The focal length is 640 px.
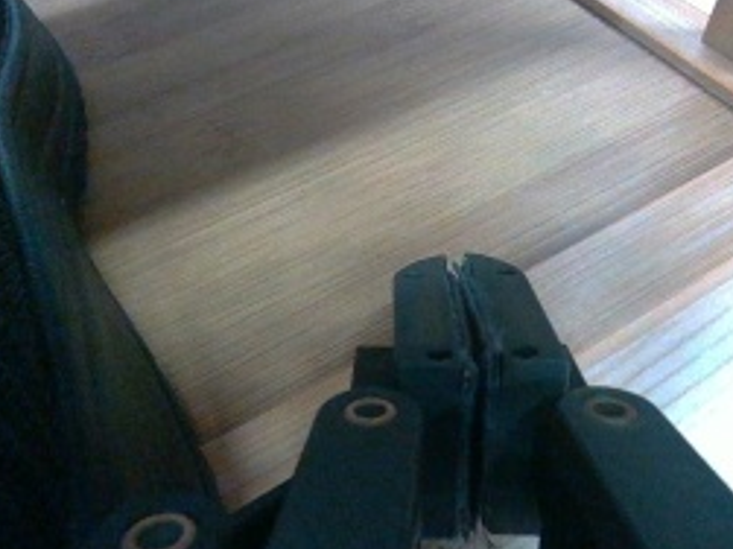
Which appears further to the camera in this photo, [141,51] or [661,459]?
[141,51]

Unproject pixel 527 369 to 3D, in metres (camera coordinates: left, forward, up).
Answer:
(-0.019, 0.075, -0.011)

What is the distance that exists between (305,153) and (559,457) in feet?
0.348

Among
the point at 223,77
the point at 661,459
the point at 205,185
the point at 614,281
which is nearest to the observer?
the point at 661,459

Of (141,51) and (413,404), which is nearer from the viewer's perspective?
(413,404)

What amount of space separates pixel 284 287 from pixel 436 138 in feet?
0.178

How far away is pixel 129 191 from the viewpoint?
0.152m

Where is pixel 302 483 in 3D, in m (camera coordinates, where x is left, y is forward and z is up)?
(0.006, 0.060, -0.020)

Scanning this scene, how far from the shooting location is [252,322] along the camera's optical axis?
127 mm

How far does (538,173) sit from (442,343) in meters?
0.077

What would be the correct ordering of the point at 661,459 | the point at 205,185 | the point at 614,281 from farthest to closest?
the point at 205,185 > the point at 614,281 > the point at 661,459

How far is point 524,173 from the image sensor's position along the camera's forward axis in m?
0.146

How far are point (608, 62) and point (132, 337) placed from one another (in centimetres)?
13.6

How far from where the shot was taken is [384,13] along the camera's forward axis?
7.36 inches

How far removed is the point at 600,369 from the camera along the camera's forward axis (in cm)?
11.9

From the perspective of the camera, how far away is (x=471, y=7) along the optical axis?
186 millimetres

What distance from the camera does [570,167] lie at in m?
0.146

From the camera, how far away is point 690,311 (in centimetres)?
12.6

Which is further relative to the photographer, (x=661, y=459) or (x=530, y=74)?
(x=530, y=74)

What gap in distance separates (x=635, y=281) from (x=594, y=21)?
0.301 feet

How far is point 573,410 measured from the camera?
0.231 feet

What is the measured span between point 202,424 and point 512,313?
0.062m

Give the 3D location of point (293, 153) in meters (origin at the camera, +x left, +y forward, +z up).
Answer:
(0.017, 0.155, 0.029)
